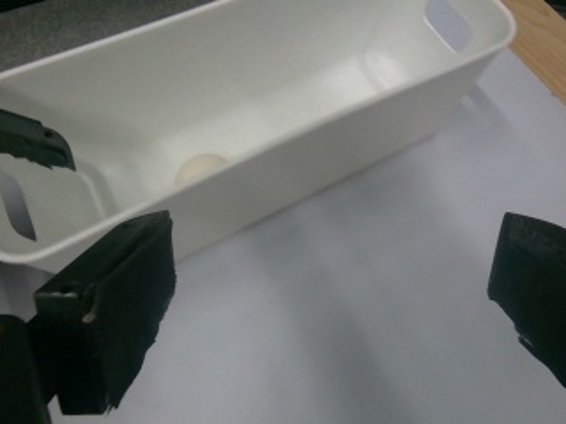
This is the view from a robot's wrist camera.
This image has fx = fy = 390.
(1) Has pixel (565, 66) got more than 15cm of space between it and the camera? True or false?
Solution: true
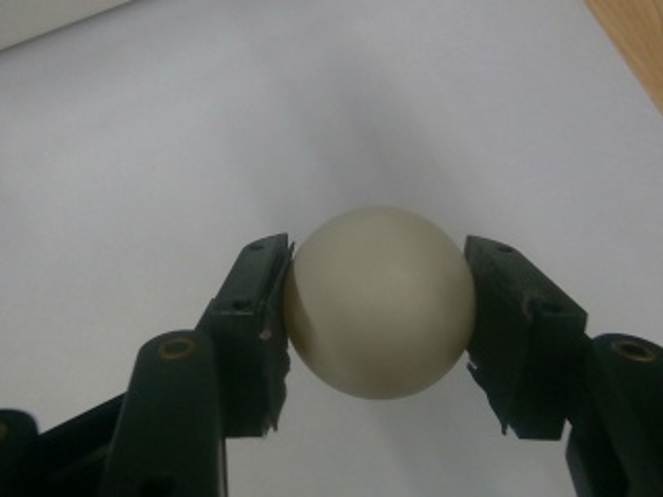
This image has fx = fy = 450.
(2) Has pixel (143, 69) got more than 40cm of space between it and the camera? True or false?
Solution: false
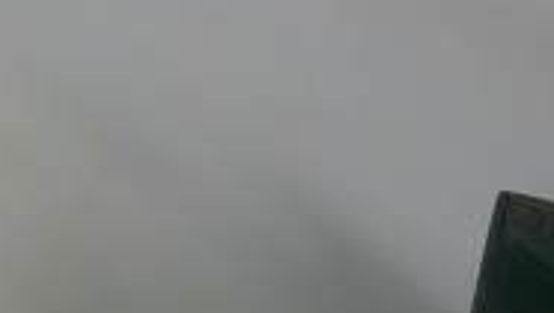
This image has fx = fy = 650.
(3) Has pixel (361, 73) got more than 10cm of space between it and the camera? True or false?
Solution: true
